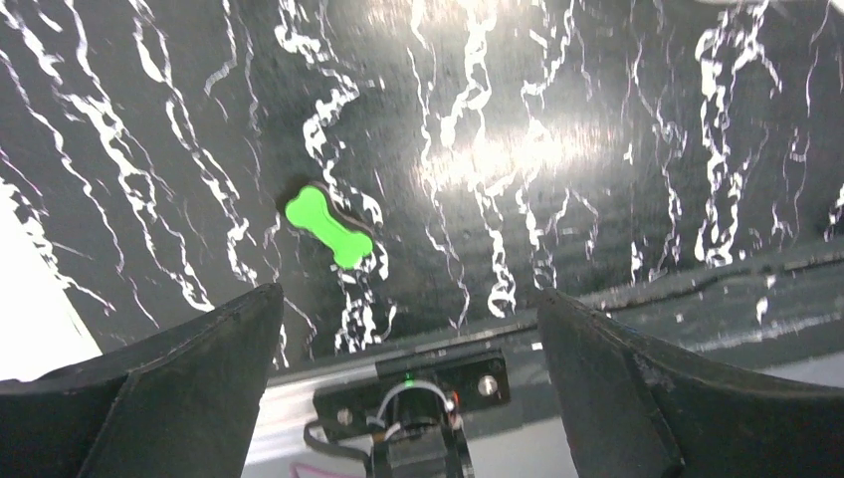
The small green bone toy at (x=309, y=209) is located 21 centimeters from the end effector's fingertips.
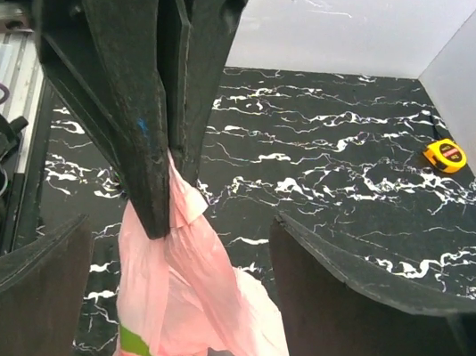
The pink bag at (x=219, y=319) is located 4 centimeters from the end effector's fingertips.
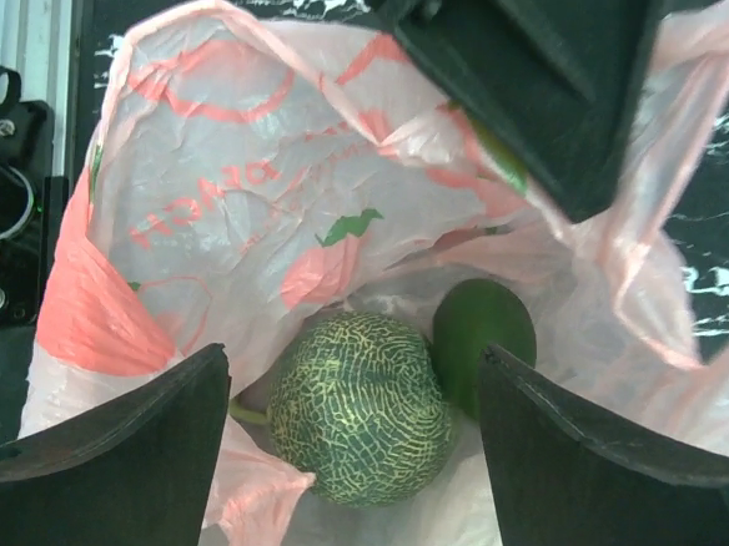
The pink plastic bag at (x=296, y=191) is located 12 centimeters from the end effector's fingertips.
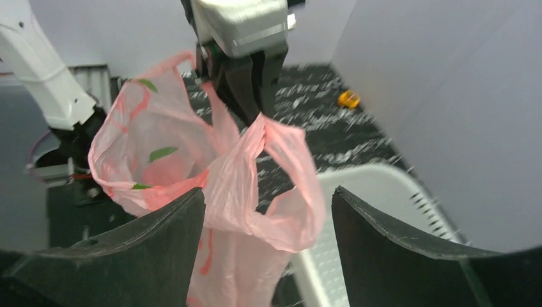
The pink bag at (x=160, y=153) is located 31 centimeters from the end effector's fingertips.
